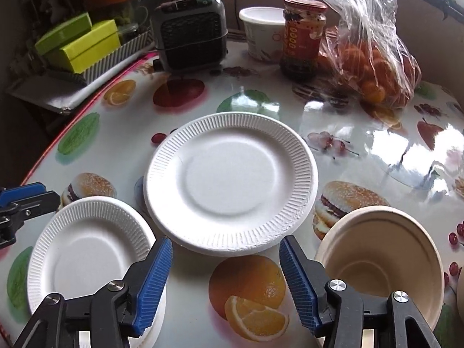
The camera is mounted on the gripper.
In this photo, of the glossy worktop and the small heater, the one closer to the camera is the glossy worktop.
Width-wise, the single white plate comes in at 0.173 metres.
A straight line from the glossy worktop near (391, 148) to the single white plate near (230, 185) would be 0.228 metres long.
The depth of the single white plate is 0.233 metres.
